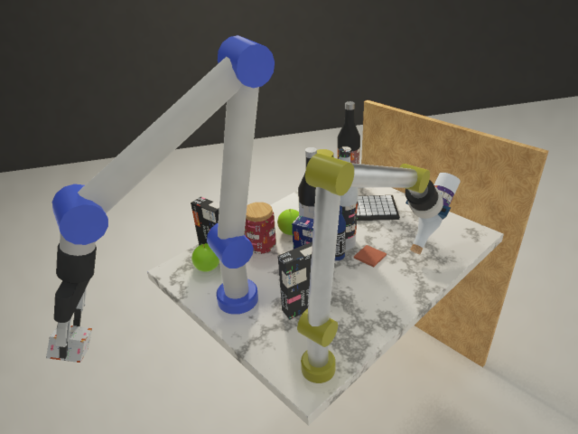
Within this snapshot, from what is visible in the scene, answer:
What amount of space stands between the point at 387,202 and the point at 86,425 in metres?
1.368

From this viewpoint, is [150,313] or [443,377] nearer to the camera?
[443,377]

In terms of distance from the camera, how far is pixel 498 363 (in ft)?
6.033

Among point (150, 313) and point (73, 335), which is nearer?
point (73, 335)

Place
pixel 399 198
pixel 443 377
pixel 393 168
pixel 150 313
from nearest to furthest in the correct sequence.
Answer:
pixel 393 168, pixel 399 198, pixel 443 377, pixel 150 313

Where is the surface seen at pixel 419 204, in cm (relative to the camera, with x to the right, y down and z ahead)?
(31.9, -3.0, 112.0)

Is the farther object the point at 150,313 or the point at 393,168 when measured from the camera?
the point at 150,313

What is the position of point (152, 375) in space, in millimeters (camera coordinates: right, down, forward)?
(-558, 647, 1870)

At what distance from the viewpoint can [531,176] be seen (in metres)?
1.359

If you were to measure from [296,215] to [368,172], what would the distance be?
0.547 m

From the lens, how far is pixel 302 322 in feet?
2.951

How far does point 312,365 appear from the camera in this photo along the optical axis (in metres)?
0.951

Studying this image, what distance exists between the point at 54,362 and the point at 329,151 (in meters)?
1.463

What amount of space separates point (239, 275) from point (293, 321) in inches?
6.69

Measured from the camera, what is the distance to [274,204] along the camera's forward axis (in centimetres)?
153.9

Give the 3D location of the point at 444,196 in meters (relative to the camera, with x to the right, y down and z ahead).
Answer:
(0.421, -0.055, 1.238)

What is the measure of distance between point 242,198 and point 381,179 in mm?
301

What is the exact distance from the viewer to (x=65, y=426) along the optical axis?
170.1cm

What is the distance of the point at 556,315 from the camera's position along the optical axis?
203.6cm

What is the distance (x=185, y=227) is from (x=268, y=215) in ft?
5.181

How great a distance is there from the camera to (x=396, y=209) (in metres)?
1.457

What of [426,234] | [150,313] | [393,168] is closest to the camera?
[393,168]

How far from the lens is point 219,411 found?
1.721 meters
